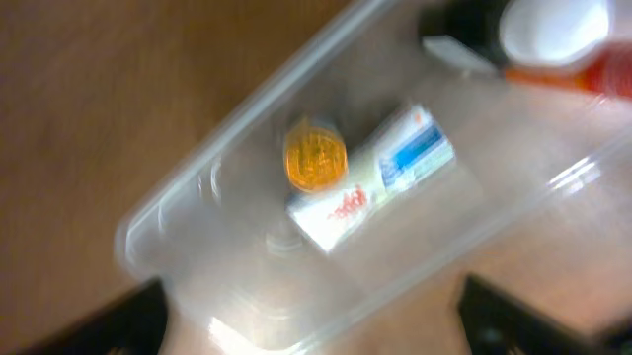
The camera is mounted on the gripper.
(1) How far in the gripper's pointing direction does the gold-lidded jar lie beyond the fingertips?
A: 0.187 m
B: 0.118 m
Solution: B: 0.118 m
